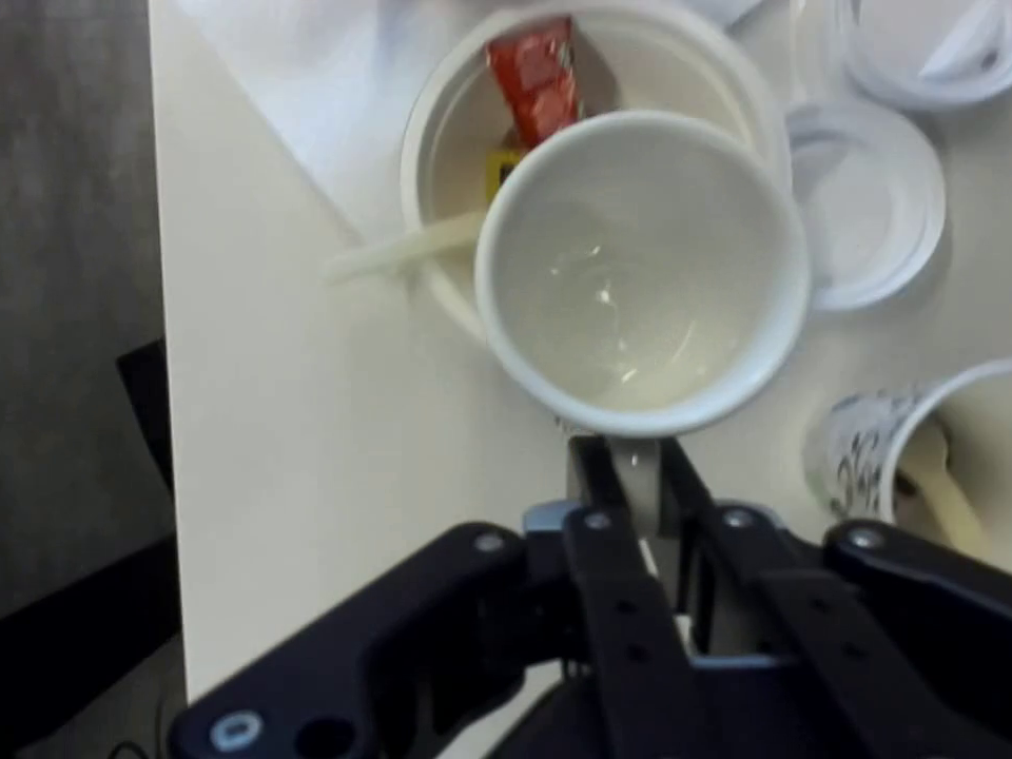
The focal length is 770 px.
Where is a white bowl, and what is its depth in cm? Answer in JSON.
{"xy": [661, 61], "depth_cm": 32.4}
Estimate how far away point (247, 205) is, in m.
0.35
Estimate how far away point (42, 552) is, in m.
1.23
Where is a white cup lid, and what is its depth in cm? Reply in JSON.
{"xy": [862, 156], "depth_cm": 34.4}
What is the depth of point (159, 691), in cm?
124.1
